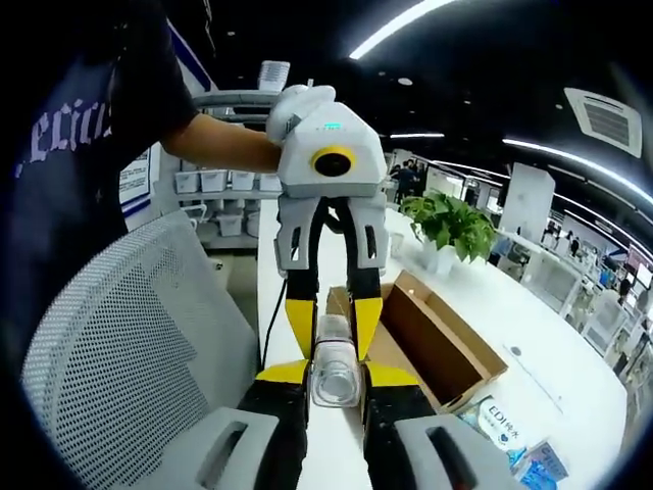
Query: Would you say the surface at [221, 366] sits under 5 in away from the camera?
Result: no
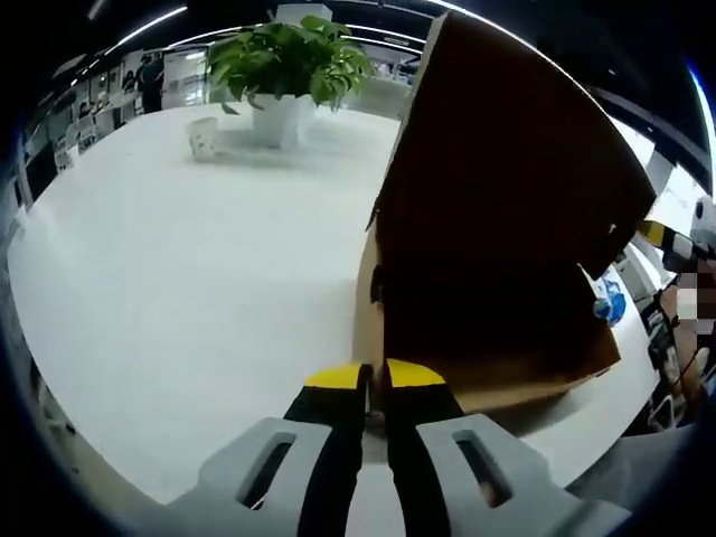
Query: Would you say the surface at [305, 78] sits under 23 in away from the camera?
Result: yes
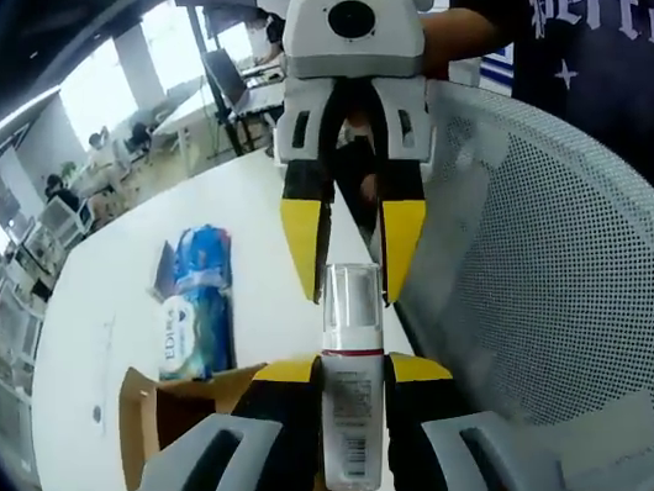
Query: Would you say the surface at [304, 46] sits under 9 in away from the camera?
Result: yes
